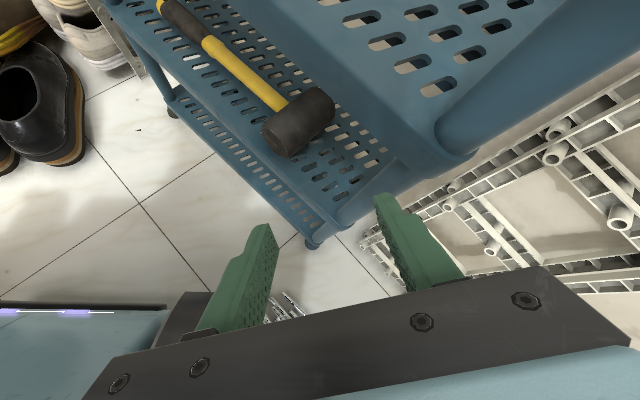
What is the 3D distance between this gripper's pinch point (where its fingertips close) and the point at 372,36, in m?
0.116

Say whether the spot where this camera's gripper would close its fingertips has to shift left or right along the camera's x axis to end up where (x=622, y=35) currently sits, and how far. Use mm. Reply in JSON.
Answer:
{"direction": "right", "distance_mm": 82}

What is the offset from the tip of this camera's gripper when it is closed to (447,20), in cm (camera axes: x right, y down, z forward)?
(8.2, -13.3, 2.0)

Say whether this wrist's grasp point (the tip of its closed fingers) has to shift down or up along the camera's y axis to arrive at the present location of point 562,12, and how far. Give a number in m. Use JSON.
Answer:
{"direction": "up", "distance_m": 0.073}

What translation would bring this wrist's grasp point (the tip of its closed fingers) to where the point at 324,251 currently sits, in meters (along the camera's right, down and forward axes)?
(0.009, 0.116, 0.503)

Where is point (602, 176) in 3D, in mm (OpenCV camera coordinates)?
(270, -22, 248)

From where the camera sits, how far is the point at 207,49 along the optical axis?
381mm

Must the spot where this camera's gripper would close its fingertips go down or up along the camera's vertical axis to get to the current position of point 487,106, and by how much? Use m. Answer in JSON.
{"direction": "up", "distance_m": 0.054}

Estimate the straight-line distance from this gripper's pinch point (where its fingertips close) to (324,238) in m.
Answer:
0.361

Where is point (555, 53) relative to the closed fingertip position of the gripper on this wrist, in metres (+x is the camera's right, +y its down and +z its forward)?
(0.074, -0.062, -0.067)

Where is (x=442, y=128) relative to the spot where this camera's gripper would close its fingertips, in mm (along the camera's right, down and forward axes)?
(63, -52, -13)

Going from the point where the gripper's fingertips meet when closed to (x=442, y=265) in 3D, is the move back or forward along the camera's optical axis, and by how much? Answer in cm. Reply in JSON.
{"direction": "back", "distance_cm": 6.9}

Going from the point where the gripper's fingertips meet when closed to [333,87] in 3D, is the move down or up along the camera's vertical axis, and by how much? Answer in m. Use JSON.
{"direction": "up", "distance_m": 0.086}

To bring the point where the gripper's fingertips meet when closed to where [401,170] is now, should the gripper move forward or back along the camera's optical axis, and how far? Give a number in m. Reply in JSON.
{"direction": "forward", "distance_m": 0.033}

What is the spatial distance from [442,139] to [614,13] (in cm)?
7.4

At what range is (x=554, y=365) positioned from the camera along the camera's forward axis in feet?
0.133

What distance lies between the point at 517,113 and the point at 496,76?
17mm

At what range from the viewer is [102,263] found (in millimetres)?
564

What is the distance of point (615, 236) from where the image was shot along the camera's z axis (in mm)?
328
